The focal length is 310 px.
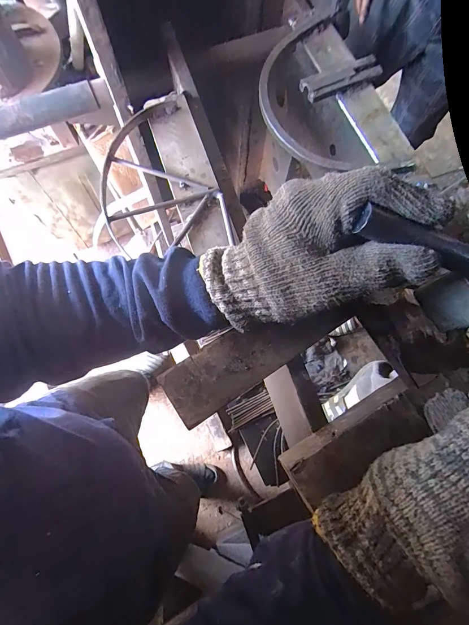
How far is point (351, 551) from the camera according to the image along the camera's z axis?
0.18 meters

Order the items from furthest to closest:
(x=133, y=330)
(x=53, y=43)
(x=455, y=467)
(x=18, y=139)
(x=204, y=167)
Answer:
(x=18, y=139)
(x=53, y=43)
(x=204, y=167)
(x=133, y=330)
(x=455, y=467)

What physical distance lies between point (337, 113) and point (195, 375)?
1.320 ft

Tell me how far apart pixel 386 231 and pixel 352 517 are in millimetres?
173

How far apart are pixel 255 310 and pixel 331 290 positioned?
0.05 m

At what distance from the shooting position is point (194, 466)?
3.765 ft

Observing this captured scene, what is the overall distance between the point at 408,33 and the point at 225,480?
1435mm

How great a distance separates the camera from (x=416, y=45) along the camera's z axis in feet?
2.53

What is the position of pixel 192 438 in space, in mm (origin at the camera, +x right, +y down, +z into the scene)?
(-157, 470, 1176)

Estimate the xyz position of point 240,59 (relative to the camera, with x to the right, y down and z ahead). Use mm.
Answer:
(9, -370, 459)

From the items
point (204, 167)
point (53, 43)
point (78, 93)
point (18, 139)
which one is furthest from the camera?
point (18, 139)

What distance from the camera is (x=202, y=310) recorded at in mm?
226

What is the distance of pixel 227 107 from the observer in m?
0.56

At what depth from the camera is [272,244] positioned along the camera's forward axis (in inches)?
7.68

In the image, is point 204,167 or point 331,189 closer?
point 331,189

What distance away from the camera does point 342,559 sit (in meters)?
0.18

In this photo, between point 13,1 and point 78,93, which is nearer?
point 78,93

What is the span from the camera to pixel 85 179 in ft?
3.21

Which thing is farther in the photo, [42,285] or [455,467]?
[42,285]

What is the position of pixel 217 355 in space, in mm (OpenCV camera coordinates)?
(-14, 35, 257)

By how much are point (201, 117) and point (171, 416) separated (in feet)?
3.44

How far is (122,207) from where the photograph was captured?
80.5cm

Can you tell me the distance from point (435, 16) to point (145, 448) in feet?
4.83
